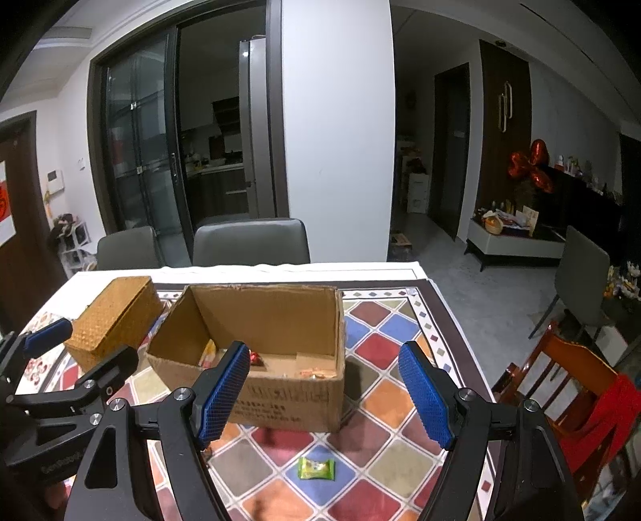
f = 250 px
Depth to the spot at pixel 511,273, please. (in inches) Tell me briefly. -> Relative to the camera, the spot at pixel 511,273 sits at a depth of 76.6 in.
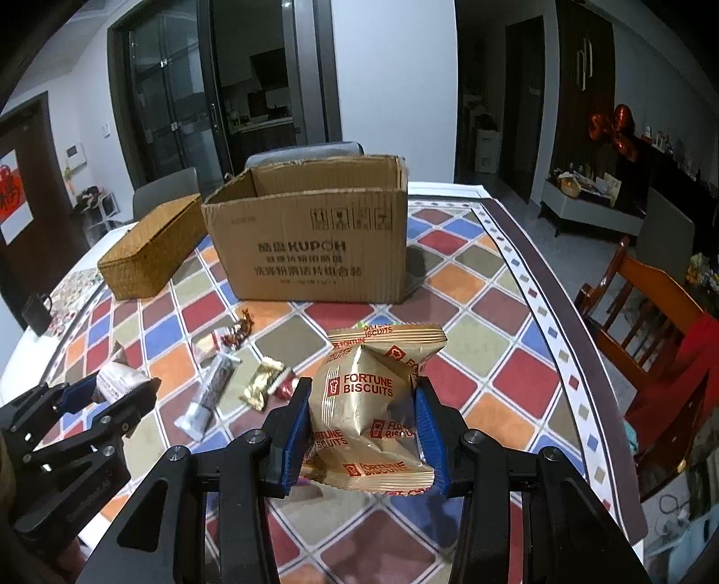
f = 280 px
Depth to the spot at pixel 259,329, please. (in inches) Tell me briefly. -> Relative to the camera, the spot at pixel 259,329 sits at a depth of 12.9 in.
